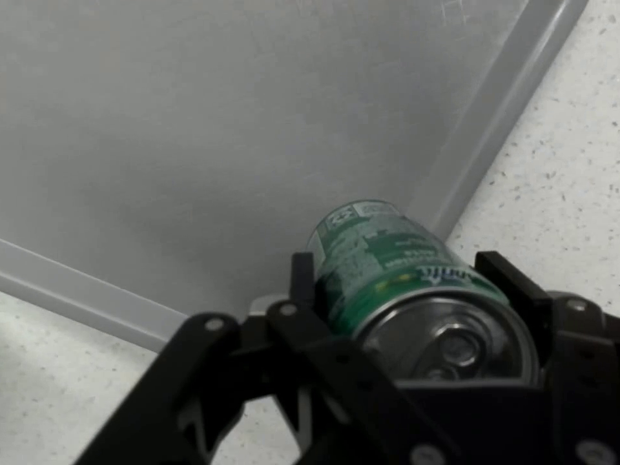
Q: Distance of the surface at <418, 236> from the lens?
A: Roughly 6.3 inches
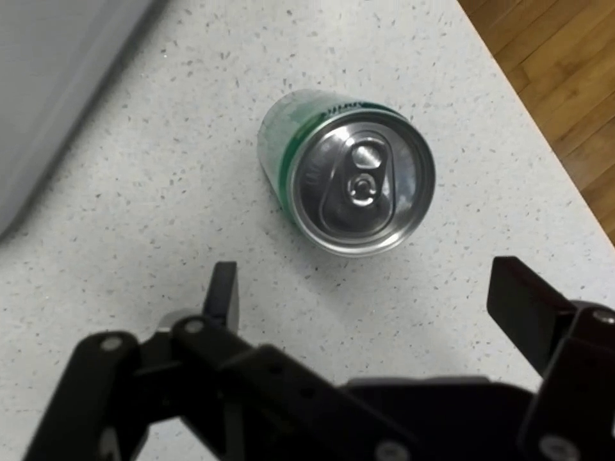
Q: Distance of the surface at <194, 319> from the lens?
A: Roughly 4.6 inches
